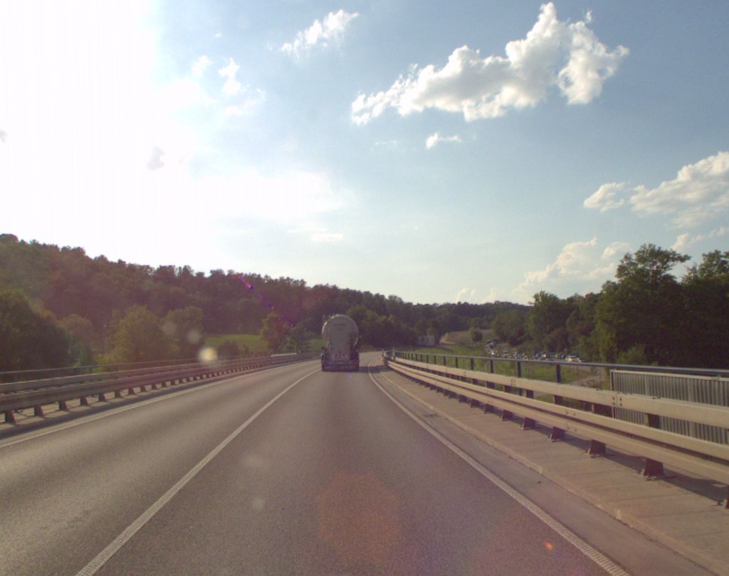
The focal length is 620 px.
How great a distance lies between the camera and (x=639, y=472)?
625 cm

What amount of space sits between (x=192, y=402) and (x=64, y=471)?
8975 mm

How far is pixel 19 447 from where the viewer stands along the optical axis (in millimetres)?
8427

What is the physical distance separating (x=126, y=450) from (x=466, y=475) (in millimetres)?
4645

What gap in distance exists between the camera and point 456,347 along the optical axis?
71.3 ft

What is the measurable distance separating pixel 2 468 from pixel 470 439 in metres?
6.45

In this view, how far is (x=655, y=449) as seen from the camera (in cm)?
658

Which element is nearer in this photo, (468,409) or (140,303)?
(468,409)

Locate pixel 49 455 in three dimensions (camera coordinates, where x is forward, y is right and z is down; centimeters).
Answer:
(786, -426, 222)

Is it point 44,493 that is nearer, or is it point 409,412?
point 44,493

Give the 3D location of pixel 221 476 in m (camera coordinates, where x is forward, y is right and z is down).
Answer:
(6.55, -1.58, 2.04)

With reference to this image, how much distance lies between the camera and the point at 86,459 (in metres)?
7.38

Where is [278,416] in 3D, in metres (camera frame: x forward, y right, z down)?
(12.18, -1.76, 2.57)

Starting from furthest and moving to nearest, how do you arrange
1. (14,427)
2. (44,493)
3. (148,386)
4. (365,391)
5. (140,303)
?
(140,303), (148,386), (365,391), (14,427), (44,493)

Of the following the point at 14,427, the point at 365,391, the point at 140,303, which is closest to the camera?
the point at 14,427

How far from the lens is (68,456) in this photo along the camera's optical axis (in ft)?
25.6

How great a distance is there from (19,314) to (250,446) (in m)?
49.2

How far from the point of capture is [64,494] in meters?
5.64

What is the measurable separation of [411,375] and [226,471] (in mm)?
19178

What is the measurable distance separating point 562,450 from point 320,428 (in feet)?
14.1

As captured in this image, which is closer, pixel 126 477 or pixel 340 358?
pixel 126 477

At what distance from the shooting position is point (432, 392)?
56.4ft

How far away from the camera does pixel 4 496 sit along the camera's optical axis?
565 cm
